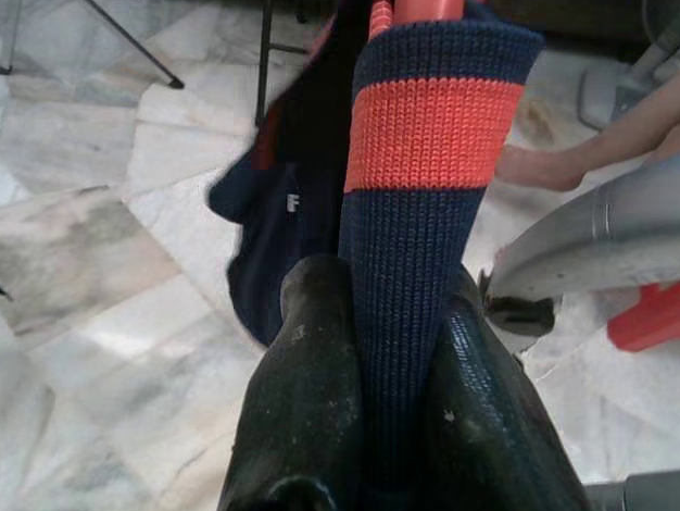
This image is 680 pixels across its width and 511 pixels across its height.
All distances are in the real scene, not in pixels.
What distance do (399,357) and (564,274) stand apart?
0.397 m

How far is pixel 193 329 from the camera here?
840 millimetres

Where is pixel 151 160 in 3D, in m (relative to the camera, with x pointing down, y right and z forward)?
(-0.218, -0.432, 1.009)

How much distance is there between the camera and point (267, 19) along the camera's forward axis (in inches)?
37.75

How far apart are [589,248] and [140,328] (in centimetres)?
76.2

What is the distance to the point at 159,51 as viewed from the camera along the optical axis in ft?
3.846

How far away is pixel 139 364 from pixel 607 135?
959mm

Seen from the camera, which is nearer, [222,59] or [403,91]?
[403,91]

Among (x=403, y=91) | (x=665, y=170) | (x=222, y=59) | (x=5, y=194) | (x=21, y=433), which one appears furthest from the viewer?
(x=222, y=59)

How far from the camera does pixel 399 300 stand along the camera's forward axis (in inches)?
2.37

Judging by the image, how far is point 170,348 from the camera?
0.819 meters

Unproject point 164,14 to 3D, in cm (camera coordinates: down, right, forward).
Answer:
(-68.2, -49.6, 124.0)

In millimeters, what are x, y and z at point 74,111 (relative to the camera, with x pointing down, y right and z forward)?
(-347, -640, 1057)

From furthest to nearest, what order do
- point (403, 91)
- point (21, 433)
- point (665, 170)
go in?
1. point (21, 433)
2. point (665, 170)
3. point (403, 91)

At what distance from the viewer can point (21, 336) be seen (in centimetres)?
80.9

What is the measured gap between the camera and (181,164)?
3.313 ft

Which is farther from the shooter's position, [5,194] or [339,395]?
[5,194]

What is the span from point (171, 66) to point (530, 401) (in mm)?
1294

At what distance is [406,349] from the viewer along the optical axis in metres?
0.062

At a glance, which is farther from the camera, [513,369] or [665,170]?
[665,170]

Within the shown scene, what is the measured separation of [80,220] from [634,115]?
1.098m

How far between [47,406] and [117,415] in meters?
0.122

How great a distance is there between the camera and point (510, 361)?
2.55 inches
